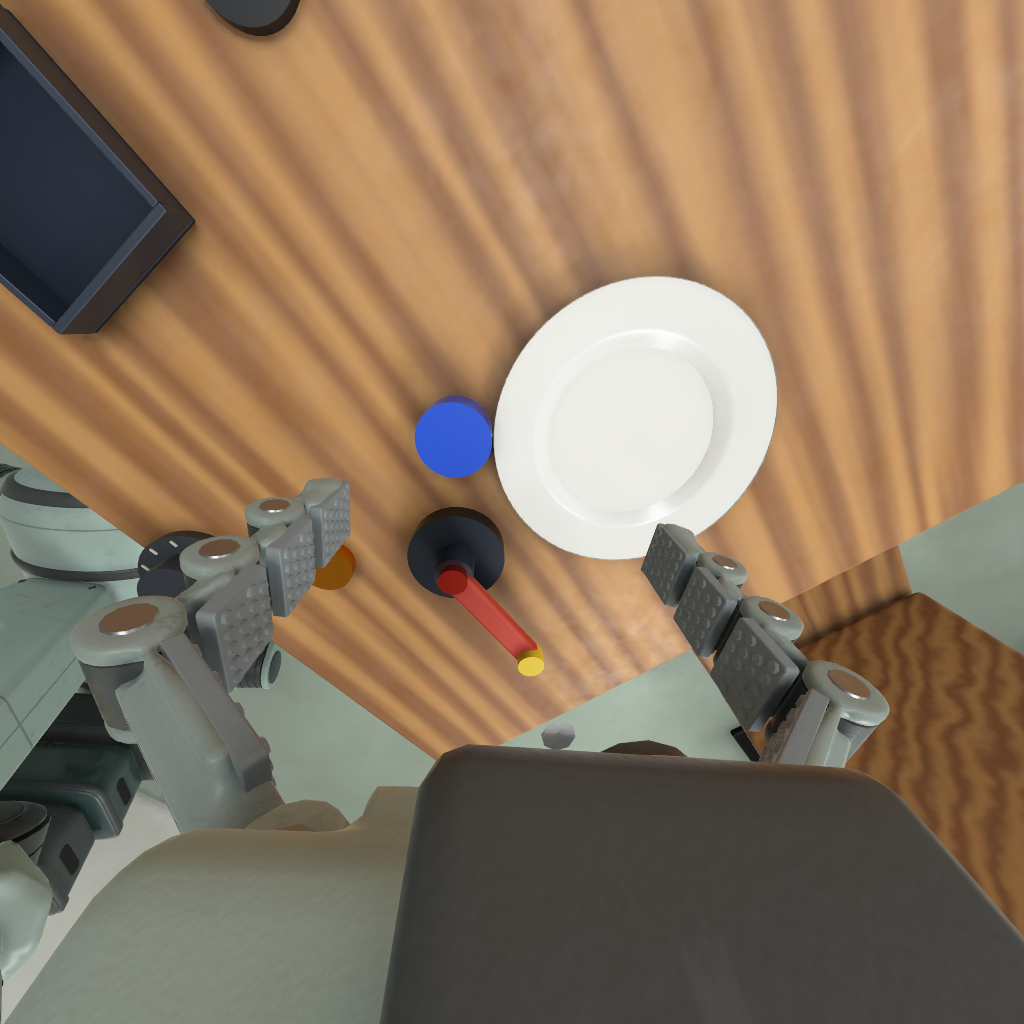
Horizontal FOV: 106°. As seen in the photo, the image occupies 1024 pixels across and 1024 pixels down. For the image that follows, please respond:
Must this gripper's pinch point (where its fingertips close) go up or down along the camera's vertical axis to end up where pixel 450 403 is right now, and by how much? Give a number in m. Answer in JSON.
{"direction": "up", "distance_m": 0.095}

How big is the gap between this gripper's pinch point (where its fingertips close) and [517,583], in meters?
0.301

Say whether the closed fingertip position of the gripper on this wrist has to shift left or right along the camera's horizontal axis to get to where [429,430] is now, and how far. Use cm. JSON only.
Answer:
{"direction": "left", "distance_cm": 6.7}

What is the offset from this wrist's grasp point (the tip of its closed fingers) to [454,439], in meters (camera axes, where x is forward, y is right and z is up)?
(0.181, -0.047, 0.068)

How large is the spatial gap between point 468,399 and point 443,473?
7.0 centimetres

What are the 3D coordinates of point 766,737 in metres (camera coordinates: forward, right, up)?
(0.095, 0.063, -0.056)

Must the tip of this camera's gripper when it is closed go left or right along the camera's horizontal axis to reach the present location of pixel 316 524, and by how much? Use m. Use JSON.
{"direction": "left", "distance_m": 0.058}

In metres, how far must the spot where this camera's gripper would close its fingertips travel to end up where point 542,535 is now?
0.248

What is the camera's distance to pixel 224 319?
31.4cm

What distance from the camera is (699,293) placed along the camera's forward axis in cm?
30.5

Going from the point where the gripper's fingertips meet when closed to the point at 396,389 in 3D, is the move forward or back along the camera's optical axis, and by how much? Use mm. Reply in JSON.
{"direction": "forward", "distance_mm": 194}

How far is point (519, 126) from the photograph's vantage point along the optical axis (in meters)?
0.271

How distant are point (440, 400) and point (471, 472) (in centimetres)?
6.8

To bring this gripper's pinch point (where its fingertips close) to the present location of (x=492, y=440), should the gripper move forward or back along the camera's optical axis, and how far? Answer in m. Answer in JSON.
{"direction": "forward", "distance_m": 0.218}

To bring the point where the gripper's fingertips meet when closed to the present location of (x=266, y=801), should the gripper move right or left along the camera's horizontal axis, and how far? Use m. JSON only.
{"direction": "left", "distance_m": 0.032}

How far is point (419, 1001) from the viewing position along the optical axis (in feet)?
0.047

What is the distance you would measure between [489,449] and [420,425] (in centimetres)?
6.1

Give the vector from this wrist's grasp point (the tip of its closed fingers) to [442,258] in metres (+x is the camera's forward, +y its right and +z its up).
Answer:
(0.153, -0.052, 0.205)

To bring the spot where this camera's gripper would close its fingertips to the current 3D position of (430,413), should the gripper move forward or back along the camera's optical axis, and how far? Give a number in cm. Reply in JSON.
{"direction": "forward", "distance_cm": 17.0}

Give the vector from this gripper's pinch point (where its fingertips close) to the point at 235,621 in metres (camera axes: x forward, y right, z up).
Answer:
(-0.069, -0.056, -0.017)
